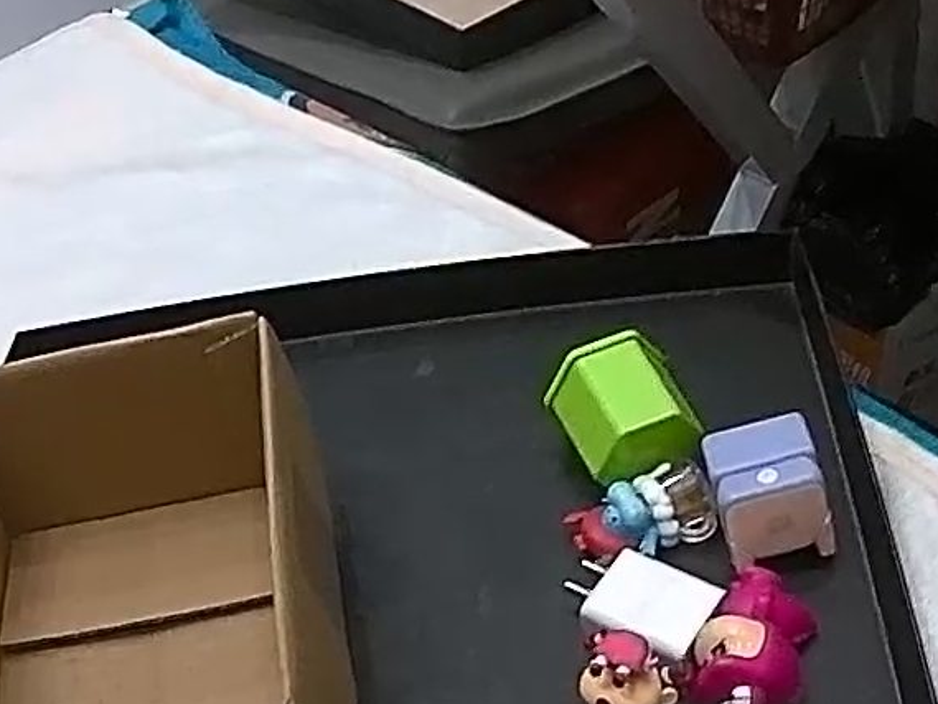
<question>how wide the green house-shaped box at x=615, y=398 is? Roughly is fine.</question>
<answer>Close to 5 cm.</answer>
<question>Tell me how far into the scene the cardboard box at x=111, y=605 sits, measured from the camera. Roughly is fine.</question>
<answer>Looks like 49 cm.</answer>
